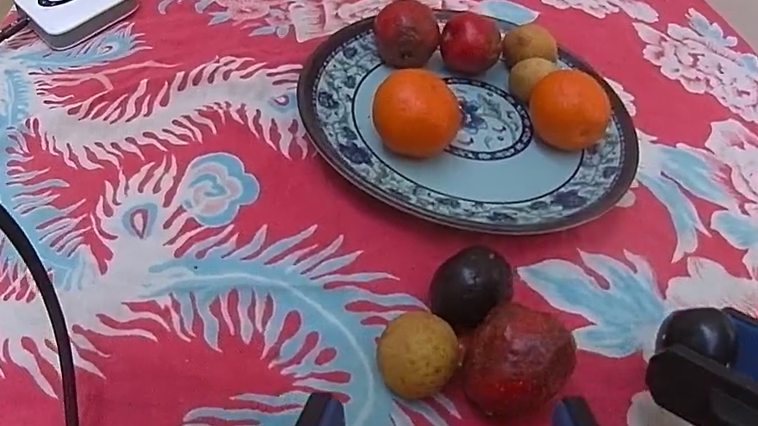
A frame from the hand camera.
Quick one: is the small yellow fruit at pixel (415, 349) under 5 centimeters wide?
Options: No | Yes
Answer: Yes
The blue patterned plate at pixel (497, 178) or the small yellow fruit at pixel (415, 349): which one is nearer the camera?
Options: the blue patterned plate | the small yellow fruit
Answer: the small yellow fruit
